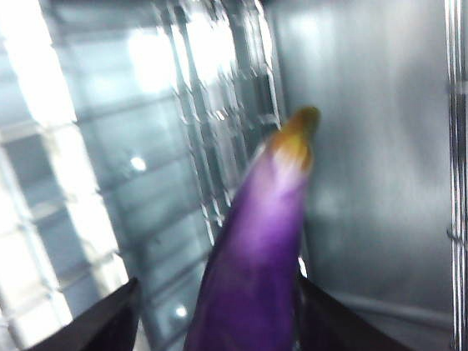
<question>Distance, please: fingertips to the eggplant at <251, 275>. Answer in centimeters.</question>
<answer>1.9 centimeters</answer>
